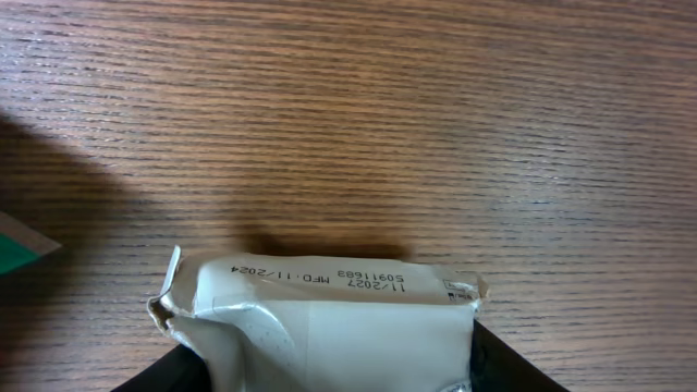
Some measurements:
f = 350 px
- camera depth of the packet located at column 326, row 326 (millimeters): 73
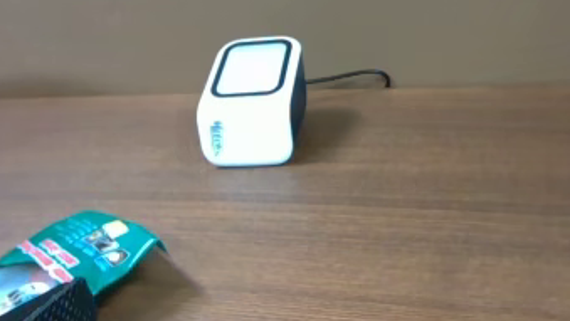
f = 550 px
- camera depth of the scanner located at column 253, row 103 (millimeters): 503
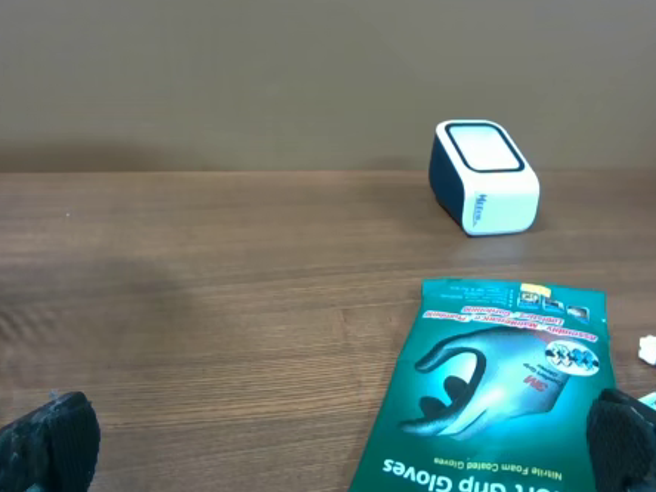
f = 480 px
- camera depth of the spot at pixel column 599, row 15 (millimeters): 565
